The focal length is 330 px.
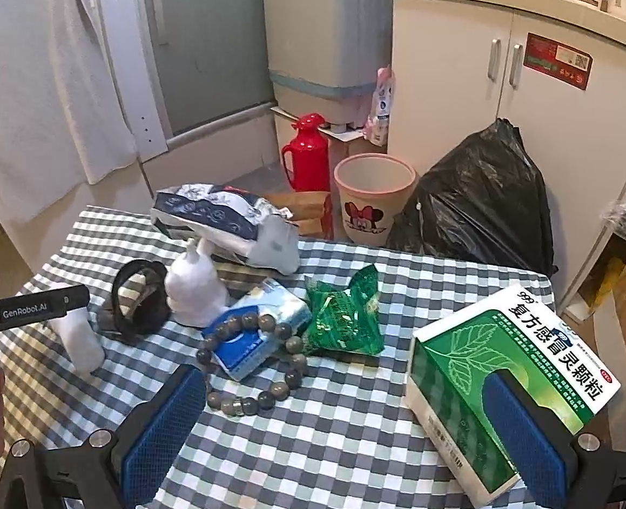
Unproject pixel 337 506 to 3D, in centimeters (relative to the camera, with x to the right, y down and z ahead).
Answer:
(1.1, 14.6, 15.4)

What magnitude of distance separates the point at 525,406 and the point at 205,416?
199mm

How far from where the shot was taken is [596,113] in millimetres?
422

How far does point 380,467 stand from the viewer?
0.555 ft

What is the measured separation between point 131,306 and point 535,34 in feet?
2.617

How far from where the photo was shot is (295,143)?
0.987 meters

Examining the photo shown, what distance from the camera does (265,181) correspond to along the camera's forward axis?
1400 mm

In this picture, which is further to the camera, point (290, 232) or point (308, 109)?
point (308, 109)

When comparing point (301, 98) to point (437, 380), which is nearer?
point (437, 380)

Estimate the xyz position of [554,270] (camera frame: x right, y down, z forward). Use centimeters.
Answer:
(55.5, 3.0, 62.4)

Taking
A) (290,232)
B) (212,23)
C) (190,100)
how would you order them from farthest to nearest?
1. (190,100)
2. (212,23)
3. (290,232)

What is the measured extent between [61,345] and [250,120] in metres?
1.237

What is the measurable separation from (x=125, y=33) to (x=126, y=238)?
96.6 centimetres

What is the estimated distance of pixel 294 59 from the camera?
1.007m

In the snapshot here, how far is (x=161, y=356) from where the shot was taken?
0.240 meters

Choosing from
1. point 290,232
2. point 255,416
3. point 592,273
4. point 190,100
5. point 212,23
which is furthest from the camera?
point 190,100

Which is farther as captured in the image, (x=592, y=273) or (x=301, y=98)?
(x=301, y=98)

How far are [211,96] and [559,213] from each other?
4.031 ft

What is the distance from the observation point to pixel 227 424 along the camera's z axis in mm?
199

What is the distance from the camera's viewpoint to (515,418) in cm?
7.5

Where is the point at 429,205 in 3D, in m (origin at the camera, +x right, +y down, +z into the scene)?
(0.263, -0.115, 0.723)

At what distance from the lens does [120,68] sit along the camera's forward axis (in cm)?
87.8

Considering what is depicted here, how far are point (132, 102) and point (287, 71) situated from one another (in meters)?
0.571
